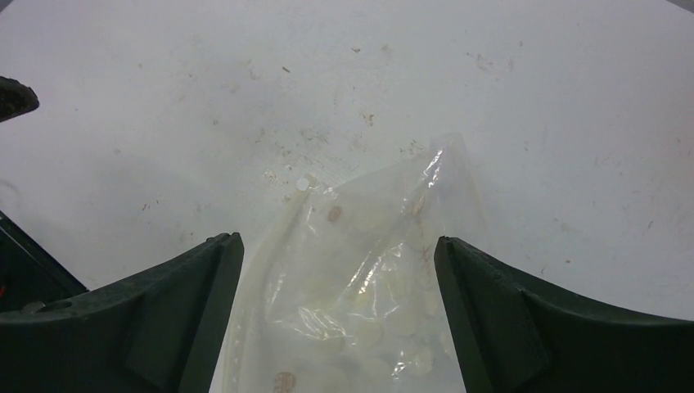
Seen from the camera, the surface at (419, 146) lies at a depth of forty-two centimetres.
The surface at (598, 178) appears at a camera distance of forty centimetres.
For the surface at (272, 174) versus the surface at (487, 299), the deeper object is the surface at (272, 174).
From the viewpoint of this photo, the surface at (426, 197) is forty centimetres away.
